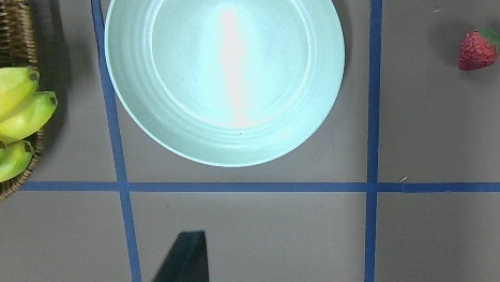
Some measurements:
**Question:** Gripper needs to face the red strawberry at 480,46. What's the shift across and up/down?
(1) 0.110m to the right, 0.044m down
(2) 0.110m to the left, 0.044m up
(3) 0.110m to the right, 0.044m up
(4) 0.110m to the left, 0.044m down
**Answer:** 3

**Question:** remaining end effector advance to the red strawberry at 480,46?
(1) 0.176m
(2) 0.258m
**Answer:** 2

